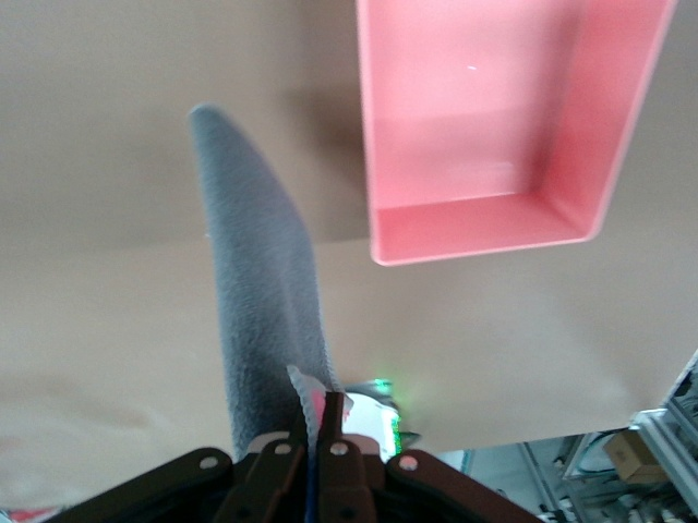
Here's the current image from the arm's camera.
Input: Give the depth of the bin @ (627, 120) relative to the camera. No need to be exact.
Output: 38 cm
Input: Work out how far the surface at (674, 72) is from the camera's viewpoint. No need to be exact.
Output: 46 cm
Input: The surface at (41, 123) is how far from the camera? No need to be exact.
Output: 42 cm
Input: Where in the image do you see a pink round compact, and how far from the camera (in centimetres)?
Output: Not in this picture
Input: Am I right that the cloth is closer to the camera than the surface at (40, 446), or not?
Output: Yep
